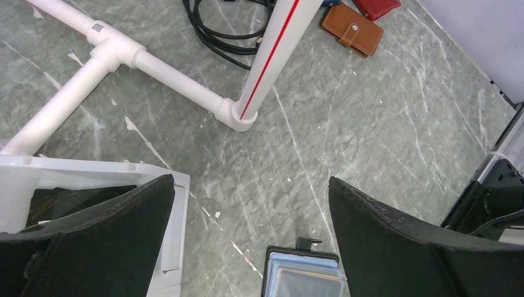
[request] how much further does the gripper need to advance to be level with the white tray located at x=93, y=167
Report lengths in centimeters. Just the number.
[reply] 6.4
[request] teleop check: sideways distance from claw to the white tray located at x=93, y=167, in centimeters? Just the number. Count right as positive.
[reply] -15.5
